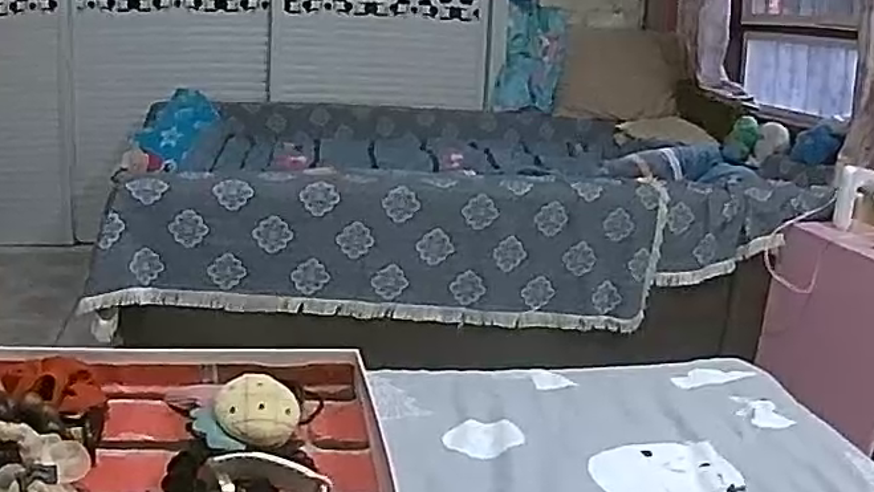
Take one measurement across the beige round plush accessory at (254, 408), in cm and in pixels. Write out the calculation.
Real span ≈ 6.1 cm
Edges: (220, 388), (294, 431)
Apparent span = √((294 - 220)² + (431 - 388)²) = 86 px
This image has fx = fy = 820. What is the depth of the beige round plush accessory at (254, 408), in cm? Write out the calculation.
Distance = focal length × real span / apparent span = 820 × 6.1 / 86 = 58.2 cm
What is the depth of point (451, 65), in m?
3.731
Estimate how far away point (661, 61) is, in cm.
370.1
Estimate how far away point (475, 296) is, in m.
1.855
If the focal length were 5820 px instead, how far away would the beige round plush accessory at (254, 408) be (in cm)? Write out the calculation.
Distance = focal length × real span / apparent span = 5820 × 6.1 / 86 = 412.8 cm
